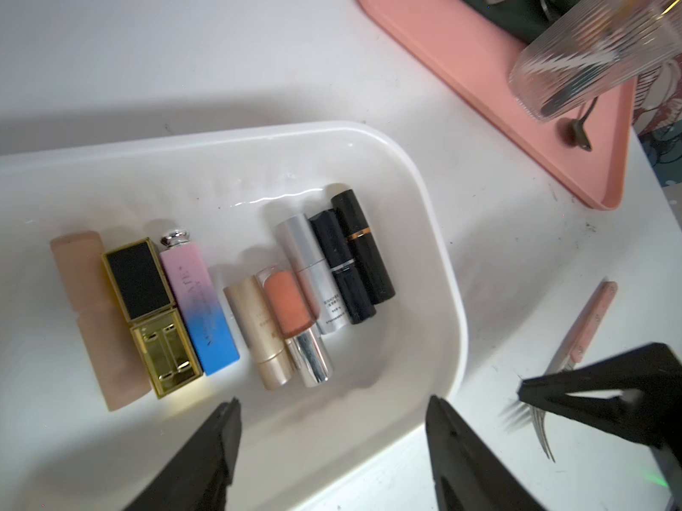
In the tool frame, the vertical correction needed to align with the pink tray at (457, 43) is 13.2 centimeters up.
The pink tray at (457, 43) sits 34.2 centimeters from the gripper's fingertips.
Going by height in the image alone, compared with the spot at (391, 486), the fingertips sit higher.
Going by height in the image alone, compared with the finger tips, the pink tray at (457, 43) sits higher.
